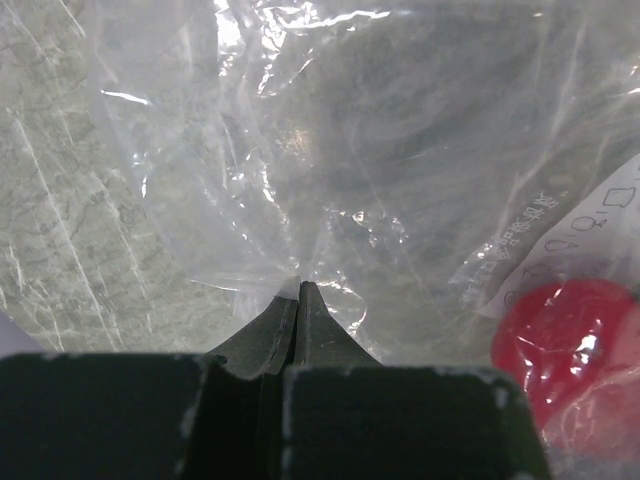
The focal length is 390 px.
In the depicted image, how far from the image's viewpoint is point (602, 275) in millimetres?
189

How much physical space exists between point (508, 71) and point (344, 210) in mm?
87

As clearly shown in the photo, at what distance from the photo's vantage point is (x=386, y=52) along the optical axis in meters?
0.144

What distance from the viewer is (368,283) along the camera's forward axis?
0.214m

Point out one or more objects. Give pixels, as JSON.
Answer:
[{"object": "clear zip-top bag", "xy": [349, 149]}]

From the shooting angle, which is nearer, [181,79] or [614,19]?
[614,19]

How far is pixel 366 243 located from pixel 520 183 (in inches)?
2.92

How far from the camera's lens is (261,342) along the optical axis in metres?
0.086

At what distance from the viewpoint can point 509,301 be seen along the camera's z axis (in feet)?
0.681

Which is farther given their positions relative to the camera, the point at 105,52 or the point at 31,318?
the point at 31,318

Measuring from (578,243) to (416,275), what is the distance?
76 mm

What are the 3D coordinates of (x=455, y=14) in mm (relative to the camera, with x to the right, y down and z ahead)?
(47, -79, 134)

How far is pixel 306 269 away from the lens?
21.4 cm

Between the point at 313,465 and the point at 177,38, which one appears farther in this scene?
the point at 177,38

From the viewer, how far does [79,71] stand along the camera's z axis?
16.4 centimetres

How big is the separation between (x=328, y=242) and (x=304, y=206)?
2.4 centimetres

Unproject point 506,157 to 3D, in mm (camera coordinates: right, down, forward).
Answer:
(78, -35, 161)

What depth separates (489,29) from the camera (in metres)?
0.135
